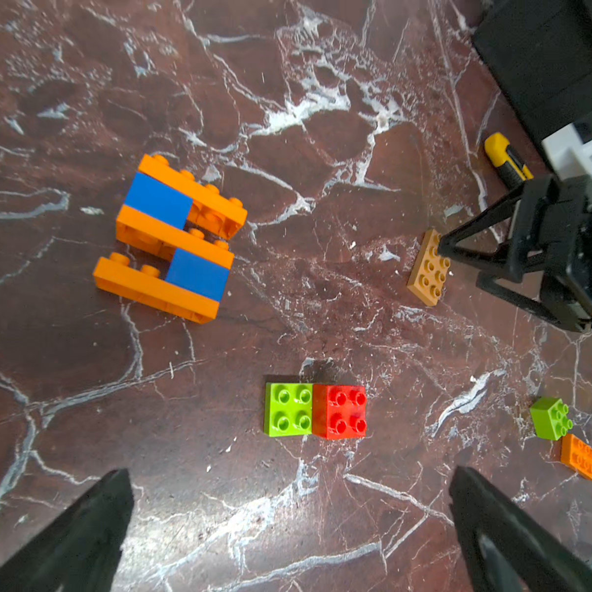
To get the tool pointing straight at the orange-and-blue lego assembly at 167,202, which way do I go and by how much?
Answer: 67 mm to the left / 48 mm up
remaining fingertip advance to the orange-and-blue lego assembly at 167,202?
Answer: 123 mm
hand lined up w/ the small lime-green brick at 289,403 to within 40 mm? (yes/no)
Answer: no
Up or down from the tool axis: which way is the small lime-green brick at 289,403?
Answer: down
